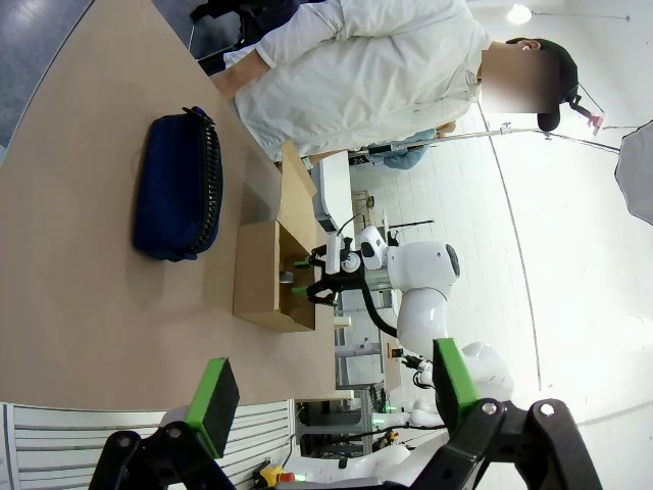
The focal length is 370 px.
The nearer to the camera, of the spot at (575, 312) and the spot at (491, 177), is the spot at (575, 312).
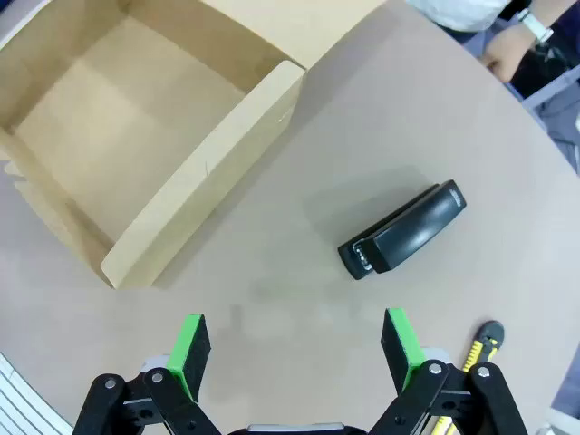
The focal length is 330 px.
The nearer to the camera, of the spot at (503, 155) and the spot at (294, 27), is the spot at (294, 27).
